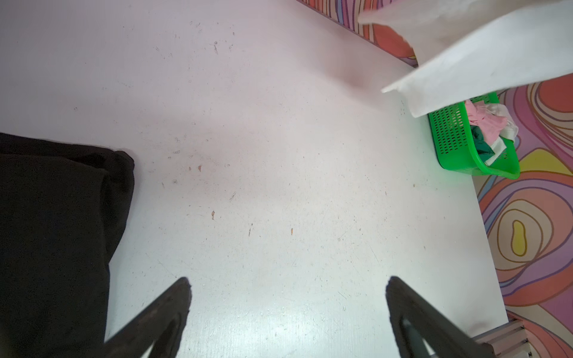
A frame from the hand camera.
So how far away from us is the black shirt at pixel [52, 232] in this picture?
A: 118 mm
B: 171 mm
B
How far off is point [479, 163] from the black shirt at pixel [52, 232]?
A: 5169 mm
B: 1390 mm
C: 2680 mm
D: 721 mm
D
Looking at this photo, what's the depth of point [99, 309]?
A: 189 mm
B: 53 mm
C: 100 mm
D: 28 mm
A
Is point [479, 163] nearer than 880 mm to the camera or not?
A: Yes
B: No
A
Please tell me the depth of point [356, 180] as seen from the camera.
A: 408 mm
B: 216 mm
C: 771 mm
A
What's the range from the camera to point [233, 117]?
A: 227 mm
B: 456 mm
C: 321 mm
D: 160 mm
C
